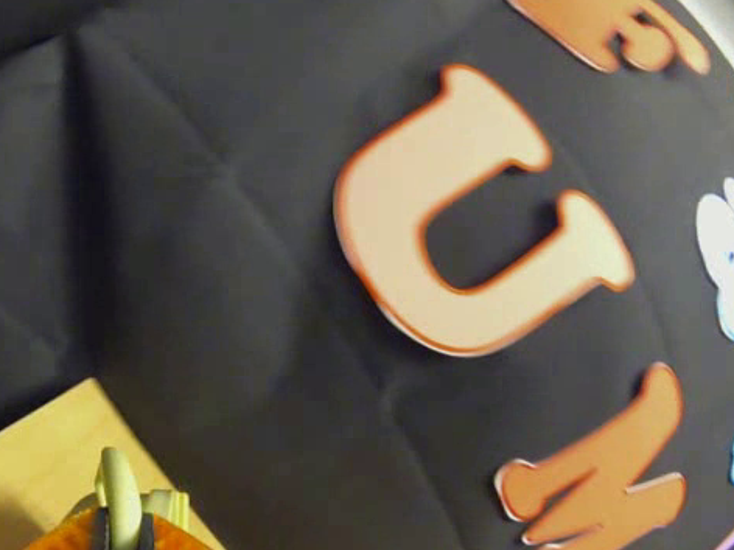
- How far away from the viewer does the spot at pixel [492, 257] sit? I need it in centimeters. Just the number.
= 64.7
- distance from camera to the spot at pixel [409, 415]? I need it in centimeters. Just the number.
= 66.6
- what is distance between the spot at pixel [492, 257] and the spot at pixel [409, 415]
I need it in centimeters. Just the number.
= 25.7
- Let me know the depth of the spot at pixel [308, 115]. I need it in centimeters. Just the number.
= 61.0
